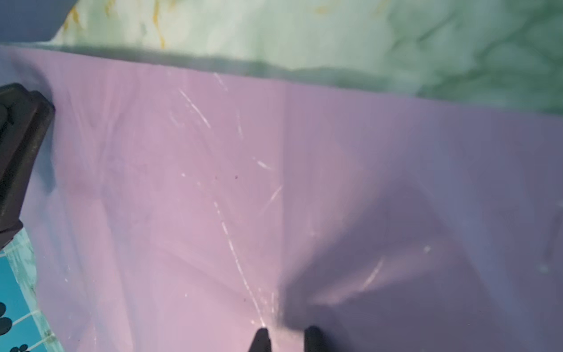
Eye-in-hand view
Report the depth value at the surface at (241, 134). (Unit: inches) Reply in plain English.
The camera is 3.5 inches from the surface at (241, 134).
Which of the two, the surface at (155, 4) or the surface at (390, 338), is further from the camera? Reply in plain English.
I'd go with the surface at (155, 4).
How far away from the viewer does the surface at (384, 302) sit? (Unit: inches) Reply in plain English.
Maybe 3.0 inches.
From where the camera is, is the surface at (258, 209) the more distant one compared to the surface at (441, 229)? Yes or no?
yes
Tell me the distance from the viewpoint to the surface at (378, 38). (Unit: inches) Reply in plain English.
It's about 2.3 inches away.
How distant is the surface at (390, 338) from the surface at (258, 209)? (Unit: inches) Reply in plain English.
Roughly 1.9 inches in a straight line.
